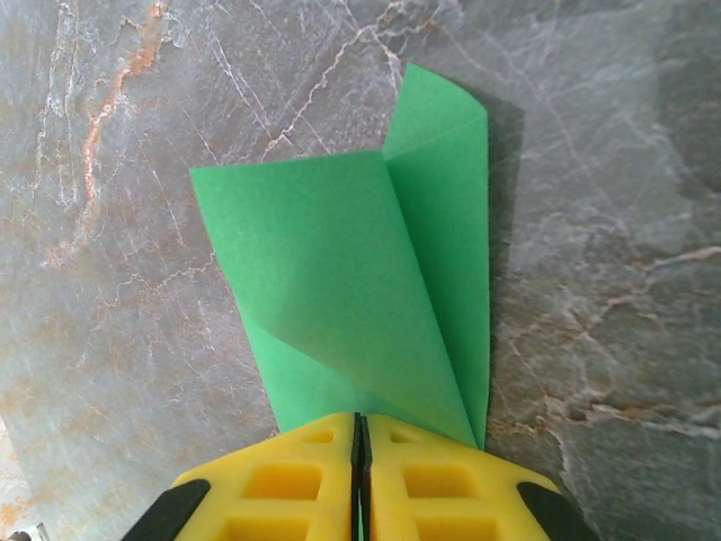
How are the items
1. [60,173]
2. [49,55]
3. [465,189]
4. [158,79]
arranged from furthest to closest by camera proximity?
[60,173] → [49,55] → [158,79] → [465,189]

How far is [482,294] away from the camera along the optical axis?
0.066m

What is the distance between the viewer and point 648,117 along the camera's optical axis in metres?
0.048

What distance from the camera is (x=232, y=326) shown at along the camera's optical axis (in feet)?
0.381

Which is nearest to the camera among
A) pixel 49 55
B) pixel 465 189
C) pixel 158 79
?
pixel 465 189

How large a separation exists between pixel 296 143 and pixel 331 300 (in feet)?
0.105

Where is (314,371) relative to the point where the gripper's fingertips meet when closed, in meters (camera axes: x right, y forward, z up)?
(-0.011, 0.002, 0.013)

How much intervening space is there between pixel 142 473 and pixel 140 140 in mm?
166

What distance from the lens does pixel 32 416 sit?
0.363 m

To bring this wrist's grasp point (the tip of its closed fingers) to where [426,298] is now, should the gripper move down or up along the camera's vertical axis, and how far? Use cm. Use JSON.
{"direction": "up", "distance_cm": 3.0}

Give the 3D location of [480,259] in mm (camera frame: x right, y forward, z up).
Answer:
(17, 65, 1)

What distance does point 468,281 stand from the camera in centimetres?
6.7

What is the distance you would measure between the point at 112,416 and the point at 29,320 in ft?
0.348

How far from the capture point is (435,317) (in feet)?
0.237

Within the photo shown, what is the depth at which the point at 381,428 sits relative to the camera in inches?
3.17

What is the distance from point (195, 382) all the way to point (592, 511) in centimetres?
11.6

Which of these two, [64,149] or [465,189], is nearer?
[465,189]

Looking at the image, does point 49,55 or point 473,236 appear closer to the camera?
point 473,236

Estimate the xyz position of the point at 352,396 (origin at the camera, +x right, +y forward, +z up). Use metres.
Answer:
(-0.003, 0.090, -0.026)

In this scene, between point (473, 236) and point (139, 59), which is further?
point (139, 59)

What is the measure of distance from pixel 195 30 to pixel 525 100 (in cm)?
7.3

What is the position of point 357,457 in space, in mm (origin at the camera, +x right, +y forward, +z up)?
(-1, 77, -33)

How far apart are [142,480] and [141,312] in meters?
0.110

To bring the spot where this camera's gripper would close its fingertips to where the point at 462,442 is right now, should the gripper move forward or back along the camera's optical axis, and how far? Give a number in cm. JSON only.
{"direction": "back", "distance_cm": 1.8}

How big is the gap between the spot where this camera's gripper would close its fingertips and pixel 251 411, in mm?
44

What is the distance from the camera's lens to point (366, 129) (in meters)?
0.072

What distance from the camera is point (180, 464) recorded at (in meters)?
0.172
